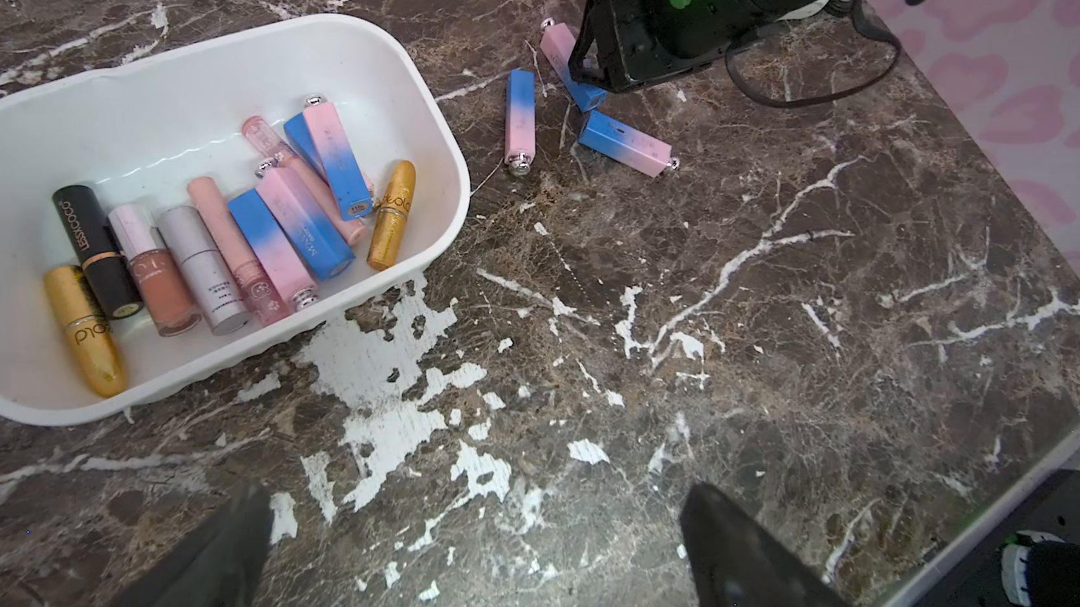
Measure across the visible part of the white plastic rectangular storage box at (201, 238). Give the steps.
True span ≈ 16.7 cm
Opposite edges: (142, 59), (241, 359)
Span in the image = √((241 − 142)² + (359 − 59)²) = 316 px
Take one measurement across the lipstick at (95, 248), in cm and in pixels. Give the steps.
True span ≈ 8.2 cm
Opposite edges: (69, 186), (125, 317)
Span in the image = √((125 − 69)² + (317 − 186)²) = 142 px
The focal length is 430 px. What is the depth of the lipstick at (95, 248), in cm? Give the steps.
Depth = focal length × true span / span in the image = 430 × 8.2 / 142 = 24.8 cm
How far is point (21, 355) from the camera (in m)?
0.21
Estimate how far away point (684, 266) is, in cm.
33.4
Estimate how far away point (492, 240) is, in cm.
31.4
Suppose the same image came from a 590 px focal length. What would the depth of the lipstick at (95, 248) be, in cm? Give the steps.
Depth = focal length × true span / span in the image = 590 × 8.2 / 142 = 34.1 cm
